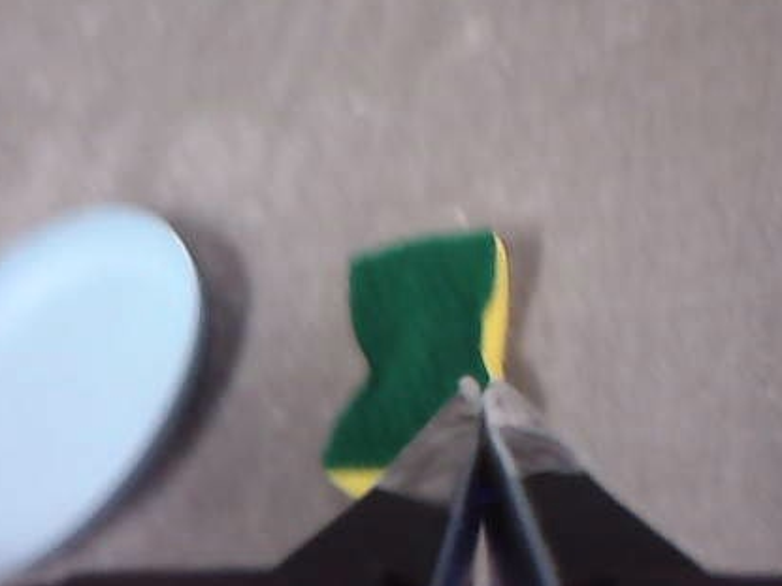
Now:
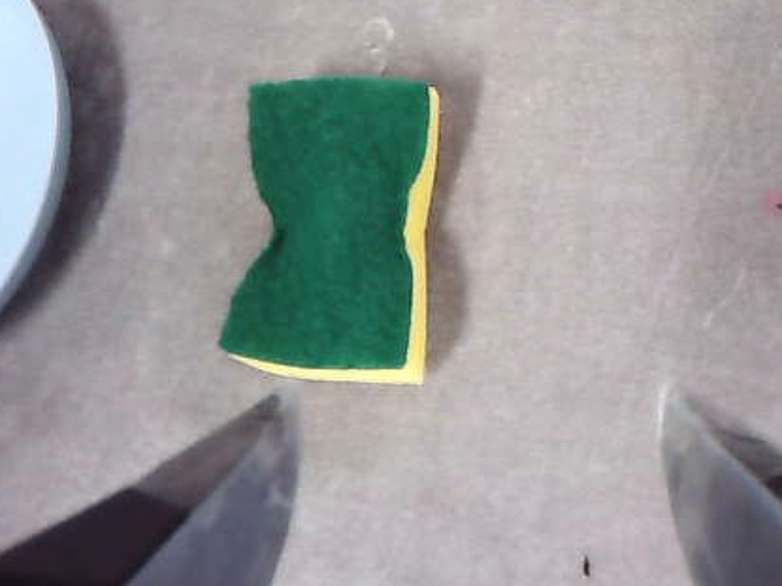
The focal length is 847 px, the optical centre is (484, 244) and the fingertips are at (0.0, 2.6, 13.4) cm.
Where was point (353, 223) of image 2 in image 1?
[436, 346]
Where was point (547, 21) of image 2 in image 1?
[590, 189]
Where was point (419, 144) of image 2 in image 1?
[488, 273]
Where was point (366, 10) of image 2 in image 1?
[444, 208]
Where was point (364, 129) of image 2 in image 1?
[441, 268]
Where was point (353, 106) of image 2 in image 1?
[432, 253]
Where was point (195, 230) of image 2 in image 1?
[305, 400]
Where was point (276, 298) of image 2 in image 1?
[371, 418]
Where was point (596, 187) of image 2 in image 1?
[650, 303]
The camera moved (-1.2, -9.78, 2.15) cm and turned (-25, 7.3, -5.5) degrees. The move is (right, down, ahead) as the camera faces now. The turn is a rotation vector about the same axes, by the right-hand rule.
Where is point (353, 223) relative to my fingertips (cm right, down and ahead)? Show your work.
Same point in image 1: (436, 346)
Lens distortion: small
Corrected for the turn = (436, 346) rotated by (25, -7.3, 5.5) degrees = (328, -46)
Shift in y = -46 - 223 = -269 px
Pixels from centre = -46 - 244 = -290 px
Depth = (focal length · move down - pixels from centre · move ahead) / shift = (847 · (-9.78) - (-290) · 2.15) / (-269) = (-8283.66 - (-623.5)) / (-269) = -7660.16 / (-269) = 28.5 cm
Right of the camera = (x - centre x) · depth / focal length = (353 - 484) · 28.5 / 847 = -4.4 cm
Down from the camera = (y - centre y) · depth / focal length = (223 - 244) · 28.5 / 847 = -0.7 cm
Offset = (right, down, depth) - fingertips = (-4.4, -0.7, 28.5) - (0.0, 2.6, 13.4) = (-4.4, -3.3, 15.1) cm
Is that point where the fingertips would close? no
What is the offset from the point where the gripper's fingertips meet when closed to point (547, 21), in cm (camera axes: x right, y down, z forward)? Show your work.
Same point in image 1: (590, 189)
Lens distortion: small
Corrected for the turn = (590, 189) rotated by (25, -7.3, 5.5) degrees = (512, -210)
Shift in y = -210 - 21 = -231 px
Pixels from centre = -210 - 244 = -454 px
Depth = (focal length · move down - pixels from centre · move ahead) / shift = (847 · (-9.78) - (-454) · 2.15) / (-231) = (-8283.66 - (-976.1)) / (-231) = -7307.56 / (-231) = 31.6 cm
Right of the camera = (x - centre x) · depth / focal length = (547 - 484) · 31.6 / 847 = 2.4 cm
Down from the camera = (y - centre y) · depth / focal length = (21 - 244) · 31.6 / 847 = -8.3 cm
Offset = (right, down, depth) - fingertips = (2.4, -8.3, 31.6) - (0.0, 2.6, 13.4) = (2.4, -10.9, 18.2) cm
Is that point where the fingertips would close? no
